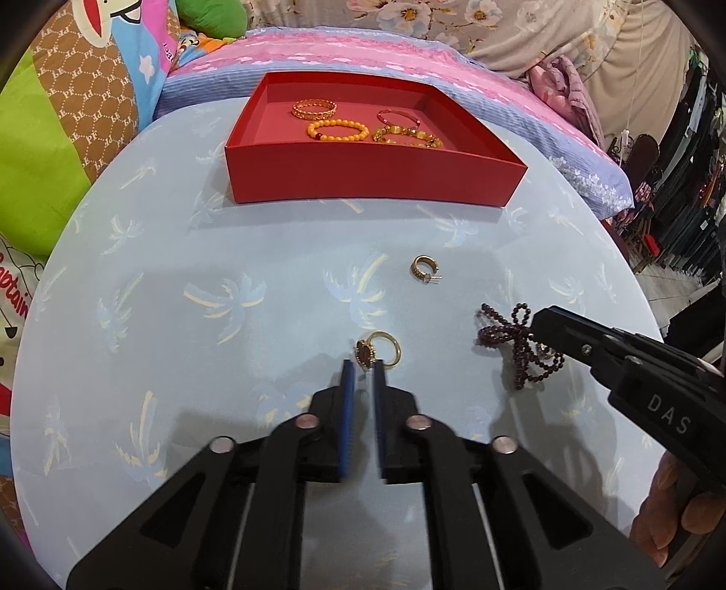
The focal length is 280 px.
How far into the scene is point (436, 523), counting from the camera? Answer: approx. 1.7 inches
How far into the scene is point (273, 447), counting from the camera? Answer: approx. 2.5 inches
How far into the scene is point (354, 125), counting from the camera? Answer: approx. 10.9 inches
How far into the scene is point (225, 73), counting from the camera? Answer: approx. 12.4 inches
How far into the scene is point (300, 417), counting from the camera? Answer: approx. 3.1 inches
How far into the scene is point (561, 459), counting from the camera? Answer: approx. 4.7 inches
